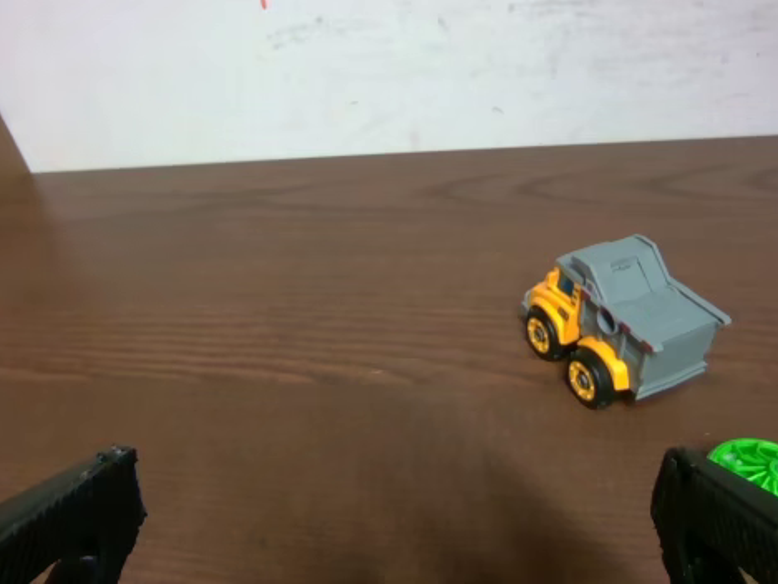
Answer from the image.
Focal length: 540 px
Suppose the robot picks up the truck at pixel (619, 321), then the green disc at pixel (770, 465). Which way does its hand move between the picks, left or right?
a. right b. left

a. right

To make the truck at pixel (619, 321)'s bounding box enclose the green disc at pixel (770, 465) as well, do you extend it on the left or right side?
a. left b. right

b. right

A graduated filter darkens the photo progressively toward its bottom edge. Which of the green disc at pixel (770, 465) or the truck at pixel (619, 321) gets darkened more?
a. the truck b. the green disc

b. the green disc

